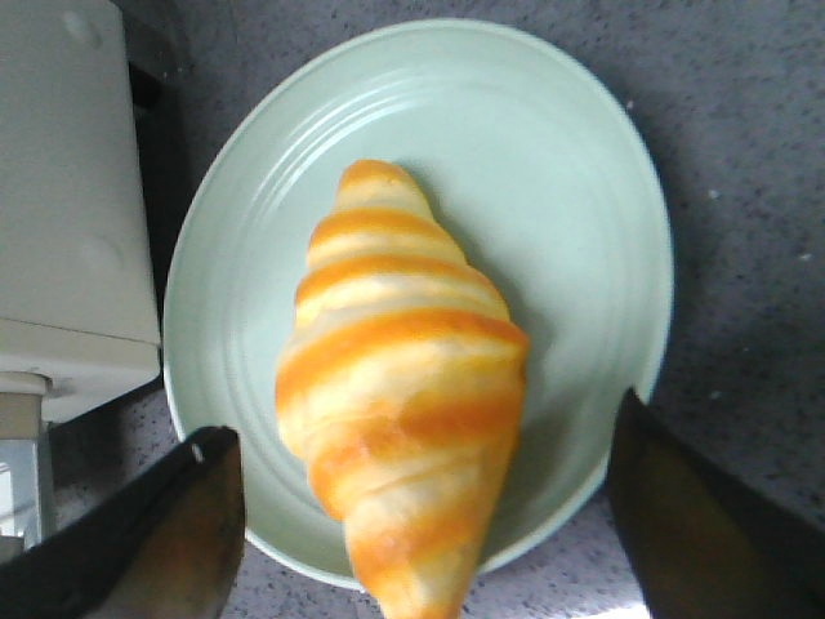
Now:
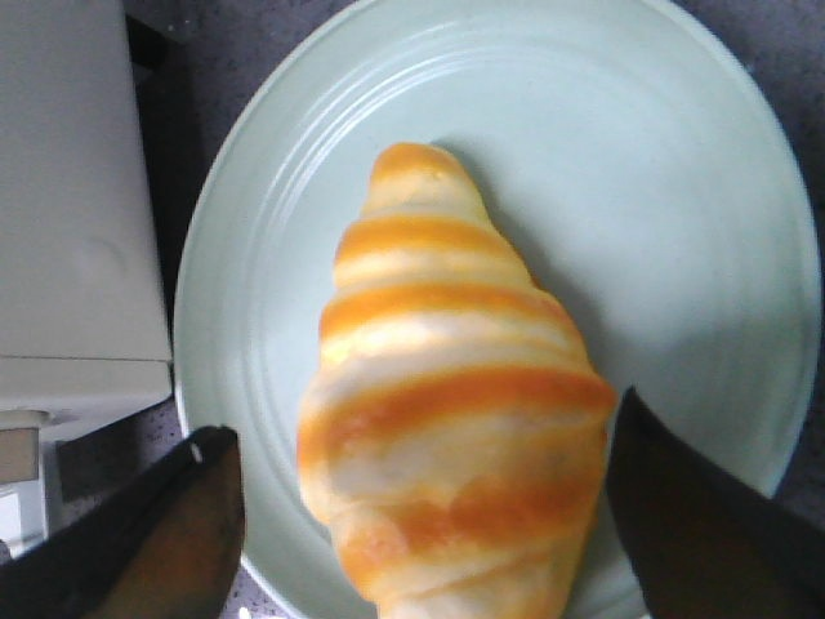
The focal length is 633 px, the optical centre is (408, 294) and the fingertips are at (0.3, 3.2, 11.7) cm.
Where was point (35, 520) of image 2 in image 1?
[27, 493]
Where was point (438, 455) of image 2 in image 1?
[390, 376]
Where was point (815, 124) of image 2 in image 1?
[676, 145]
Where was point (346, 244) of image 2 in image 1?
[318, 232]
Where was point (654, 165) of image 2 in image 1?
[559, 177]
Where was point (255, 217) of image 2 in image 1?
[238, 225]
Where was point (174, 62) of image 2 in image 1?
[167, 103]
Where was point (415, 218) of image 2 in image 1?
[374, 210]
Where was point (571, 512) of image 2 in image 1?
[494, 424]
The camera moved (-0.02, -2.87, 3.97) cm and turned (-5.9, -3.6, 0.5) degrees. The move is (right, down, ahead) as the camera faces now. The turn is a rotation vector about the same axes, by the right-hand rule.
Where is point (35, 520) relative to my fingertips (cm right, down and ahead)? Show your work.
In image 1: (27, 493)
Lens distortion: small
Without the rotation = (27, 493) rotated by (5.9, 3.6, -0.5) degrees = (90, 421)
Shift in y = 421 - 520 = -99 px
Pixels from centre = 421 - 294 = 127 px
Depth = (focal length · move down - pixels from centre · move ahead) / shift = (633 · (-2.87) - 127 · 3.97) / (-99) = (-1816.71 - 504.19) / (-99) = -2320.9 / (-99) = 23.4 cm
Right of the camera ≈ -13.6 cm
Down from the camera ≈ 8.2 cm
Offset = (right, down, depth) - fingertips = (-13.6, 8.2, 23.4) - (0.3, 3.2, 11.7) = (-13.9, 5.0, 11.7) cm
Between the fingers? no
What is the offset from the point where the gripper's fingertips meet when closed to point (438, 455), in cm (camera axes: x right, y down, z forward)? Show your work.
In image 1: (390, 376)
Lens distortion: small
Without the rotation = (390, 376) rotated by (5.9, 3.6, -0.5) degrees = (430, 310)
Shift in y = 310 - 455 = -145 px
Pixels from centre = 310 - 294 = 16 px
Depth = (focal length · move down - pixels from centre · move ahead) / shift = (633 · (-2.87) - 16 · 3.97) / (-145) = (-1816.71 - 63.52) / (-145) = -1880.23 / (-145) = 13.0 cm
Right of the camera = (x - centre x) · depth / focal length = (438 - 408) · 13.0 / 633 = 0.6 cm
Down from the camera = (y - centre y) · depth / focal length = (455 - 294) · 13.0 / 633 = 3.3 cm
Offset = (right, down, depth) - fingertips = (0.6, 3.3, 13.0) - (0.3, 3.2, 11.7) = (0.3, 0.1, 1.3) cm
Between the fingers? maybe
